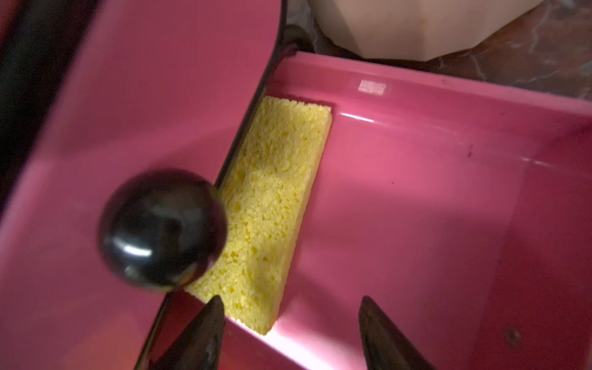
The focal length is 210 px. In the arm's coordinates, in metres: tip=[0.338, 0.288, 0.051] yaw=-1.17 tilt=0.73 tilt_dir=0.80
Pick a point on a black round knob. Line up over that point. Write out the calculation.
Black round knob: pixel (162, 229)
Where the gripper would land: (306, 289)
Gap right in the picture ≈ -0.010 m
Gap up in the picture ≈ 0.031 m
Picture right, in the arm's axes = (cos(yaw), sin(yaw)) = (cos(-1.17), sin(-1.17)) = (0.390, -0.921)
Picture up, in the arm's axes = (-sin(yaw), cos(yaw)) = (0.921, 0.390)
Move = gap right × picture right + gap up × picture up = -0.010 × (0.390, -0.921) + 0.031 × (0.921, 0.390) = (0.025, 0.021) m
Goal = tip + move = (0.338, 0.288) + (0.025, 0.021) = (0.363, 0.309) m
Distance to move = √(0.025² + 0.021²) = 0.033 m
Lined up already (within 0.02 m)? 0.033 ≥ 0.02, so no
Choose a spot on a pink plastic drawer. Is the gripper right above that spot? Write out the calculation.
Pink plastic drawer: pixel (432, 198)
Where the gripper would land: (306, 289)
Gap right in the picture ≈ 0.068 m
Gap up in the picture ≈ 0.047 m
Picture right, in the arm's axes = (cos(yaw), sin(yaw)) = (cos(-1.17), sin(-1.17)) = (0.390, -0.921)
Picture up, in the arm's axes = (-sin(yaw), cos(yaw)) = (0.921, 0.390)
Move = gap right × picture right + gap up × picture up = 0.068 × (0.390, -0.921) + 0.047 × (0.921, 0.390) = (0.070, -0.044) m
Goal = tip + move = (0.338, 0.288) + (0.070, -0.044) = (0.408, 0.244) m
Distance to move = √(0.070² + (-0.044)²) = 0.083 m
Lined up (within 0.02 m)? 0.083 ≥ 0.02, so no
